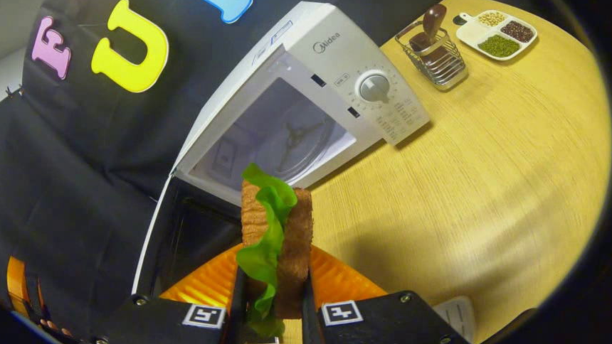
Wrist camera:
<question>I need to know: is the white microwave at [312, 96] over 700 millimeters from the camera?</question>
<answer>no</answer>
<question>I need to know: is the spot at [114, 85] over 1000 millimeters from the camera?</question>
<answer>no</answer>
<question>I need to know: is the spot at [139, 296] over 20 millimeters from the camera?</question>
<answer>yes</answer>
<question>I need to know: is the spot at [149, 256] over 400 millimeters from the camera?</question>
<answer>no</answer>
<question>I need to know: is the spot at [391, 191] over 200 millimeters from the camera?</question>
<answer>yes</answer>
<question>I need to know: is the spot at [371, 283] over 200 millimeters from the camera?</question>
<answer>no</answer>
